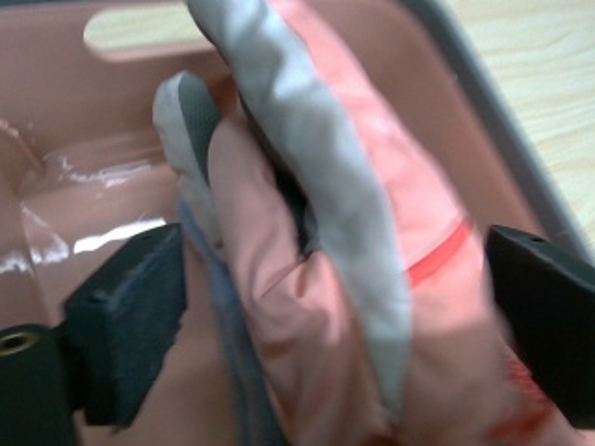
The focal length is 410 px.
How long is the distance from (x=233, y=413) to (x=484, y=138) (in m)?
0.164

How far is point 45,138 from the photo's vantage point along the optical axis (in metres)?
0.176

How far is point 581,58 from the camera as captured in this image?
1.191 feet

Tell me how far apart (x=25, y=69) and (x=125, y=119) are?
0.046m

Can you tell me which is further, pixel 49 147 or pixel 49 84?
pixel 49 147

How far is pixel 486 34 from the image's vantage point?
330 mm

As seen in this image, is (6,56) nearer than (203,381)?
Yes

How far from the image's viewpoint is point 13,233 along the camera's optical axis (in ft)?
0.545

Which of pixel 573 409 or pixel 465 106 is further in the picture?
pixel 465 106

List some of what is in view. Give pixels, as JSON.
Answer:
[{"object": "pink-and-grey gloves", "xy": [322, 270]}]

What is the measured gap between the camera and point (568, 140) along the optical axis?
315mm

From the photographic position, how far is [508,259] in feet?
0.285

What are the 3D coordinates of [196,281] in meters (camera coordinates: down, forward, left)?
(0.028, 0.192, 0.048)

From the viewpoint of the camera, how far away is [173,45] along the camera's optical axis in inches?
6.63

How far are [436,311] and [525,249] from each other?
2.4 cm

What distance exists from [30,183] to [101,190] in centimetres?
2.9

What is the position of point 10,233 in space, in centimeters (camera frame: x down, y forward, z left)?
(0.4, 16.4, 11.8)

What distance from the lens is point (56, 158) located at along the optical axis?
185 mm
